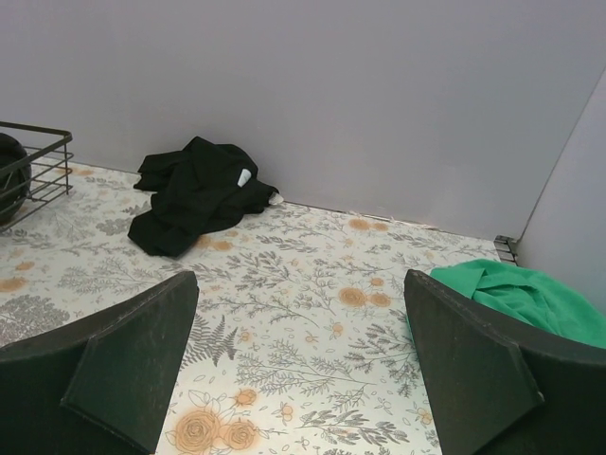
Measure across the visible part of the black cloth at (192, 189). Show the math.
Real size ~ 24.3 cm
Endpoints: (132, 222), (251, 159)
Size in the image = sqrt((251 - 132)**2 + (222 - 159)**2) = 135 px
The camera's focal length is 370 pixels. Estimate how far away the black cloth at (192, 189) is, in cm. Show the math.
Depth = focal length * real size / size in the image = 370 * 24.3 / 135 = 66.6 cm
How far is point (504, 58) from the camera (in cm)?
56.9
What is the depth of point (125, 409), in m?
0.090
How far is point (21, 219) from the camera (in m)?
0.603
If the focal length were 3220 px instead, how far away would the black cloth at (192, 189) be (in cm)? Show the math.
Depth = focal length * real size / size in the image = 3220 * 24.3 / 135 = 579.6 cm
